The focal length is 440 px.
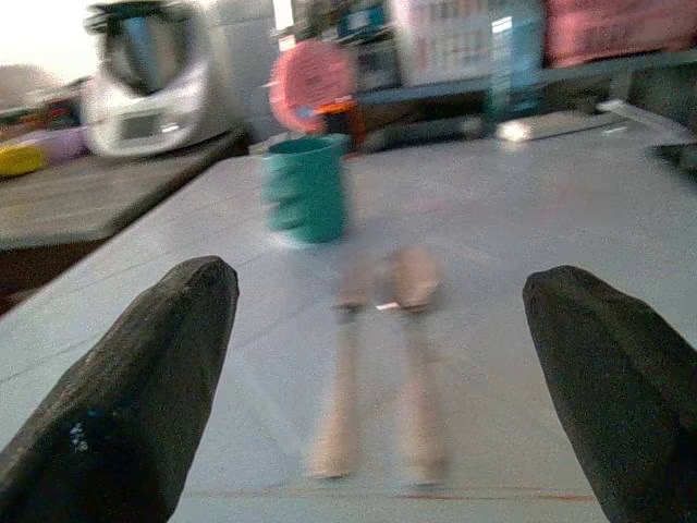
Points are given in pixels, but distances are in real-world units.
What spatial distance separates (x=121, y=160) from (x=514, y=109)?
2.645 feet

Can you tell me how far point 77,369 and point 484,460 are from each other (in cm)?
18.1

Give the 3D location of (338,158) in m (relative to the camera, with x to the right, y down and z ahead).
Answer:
(-0.009, -0.087, 0.384)

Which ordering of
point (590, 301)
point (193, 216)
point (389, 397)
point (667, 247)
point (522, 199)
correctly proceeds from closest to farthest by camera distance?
point (590, 301), point (389, 397), point (667, 247), point (522, 199), point (193, 216)

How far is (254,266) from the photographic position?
0.401 metres

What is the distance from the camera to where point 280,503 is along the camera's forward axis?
0.625 feet

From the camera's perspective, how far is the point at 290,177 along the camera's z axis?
378mm

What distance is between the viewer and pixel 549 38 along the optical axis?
0.739 metres

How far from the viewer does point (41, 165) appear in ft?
3.351

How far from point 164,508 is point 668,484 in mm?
72

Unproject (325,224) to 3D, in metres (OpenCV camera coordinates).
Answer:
(-0.022, -0.030, 0.405)

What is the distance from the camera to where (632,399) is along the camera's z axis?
0.066 m

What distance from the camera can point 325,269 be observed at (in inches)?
14.76

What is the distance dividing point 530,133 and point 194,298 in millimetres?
677

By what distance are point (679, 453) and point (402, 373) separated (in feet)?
0.652

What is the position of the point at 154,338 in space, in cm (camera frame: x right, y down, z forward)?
(-2.9, 1.2, 6.5)

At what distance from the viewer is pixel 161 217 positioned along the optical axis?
579 mm

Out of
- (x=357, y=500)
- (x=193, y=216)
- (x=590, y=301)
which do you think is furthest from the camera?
(x=193, y=216)

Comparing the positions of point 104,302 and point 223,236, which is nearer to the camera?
point 104,302

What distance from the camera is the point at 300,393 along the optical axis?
0.248 m

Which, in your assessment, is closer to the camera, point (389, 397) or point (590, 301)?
point (590, 301)

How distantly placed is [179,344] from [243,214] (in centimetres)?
48.7

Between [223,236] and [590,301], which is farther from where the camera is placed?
[223,236]
